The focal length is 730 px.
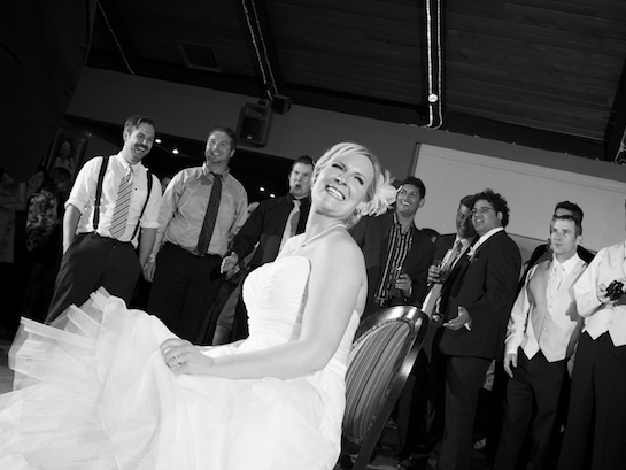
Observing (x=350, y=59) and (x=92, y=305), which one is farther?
(x=350, y=59)

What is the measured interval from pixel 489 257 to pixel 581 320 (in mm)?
631

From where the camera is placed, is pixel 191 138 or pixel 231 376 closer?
pixel 231 376

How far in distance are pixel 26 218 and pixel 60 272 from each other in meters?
3.72

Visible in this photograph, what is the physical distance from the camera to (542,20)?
6.65 meters

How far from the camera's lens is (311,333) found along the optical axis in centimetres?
175

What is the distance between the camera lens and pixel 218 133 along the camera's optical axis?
205 inches

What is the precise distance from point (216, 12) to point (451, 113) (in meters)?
2.82

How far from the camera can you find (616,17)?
6.33 meters

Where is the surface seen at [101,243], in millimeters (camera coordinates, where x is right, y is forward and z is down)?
(-1256, 4427, 46)

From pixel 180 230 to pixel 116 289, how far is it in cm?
82

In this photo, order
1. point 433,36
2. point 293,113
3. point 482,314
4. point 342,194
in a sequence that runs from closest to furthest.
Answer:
point 342,194
point 482,314
point 433,36
point 293,113

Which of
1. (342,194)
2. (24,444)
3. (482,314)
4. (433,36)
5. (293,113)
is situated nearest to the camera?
(24,444)

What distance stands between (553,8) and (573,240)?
307 cm

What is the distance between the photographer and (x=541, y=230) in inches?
305

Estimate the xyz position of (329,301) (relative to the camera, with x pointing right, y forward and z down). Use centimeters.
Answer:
(4, 178, 16)

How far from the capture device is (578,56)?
6.85 meters

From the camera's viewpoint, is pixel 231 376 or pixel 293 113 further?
pixel 293 113

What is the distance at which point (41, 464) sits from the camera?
152 cm

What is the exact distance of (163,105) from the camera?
8.86 m

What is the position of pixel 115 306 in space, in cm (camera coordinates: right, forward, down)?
(-46, 175, 17)

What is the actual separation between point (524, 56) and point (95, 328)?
6.30 metres

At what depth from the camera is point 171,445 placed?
1505mm
